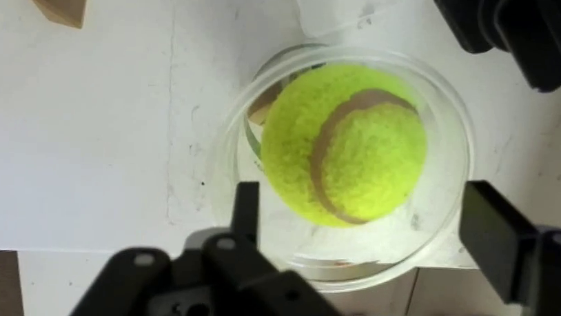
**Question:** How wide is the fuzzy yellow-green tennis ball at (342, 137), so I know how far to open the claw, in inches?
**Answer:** Approximately 2.3 inches

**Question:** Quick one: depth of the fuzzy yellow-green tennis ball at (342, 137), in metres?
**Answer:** Approximately 0.167 metres

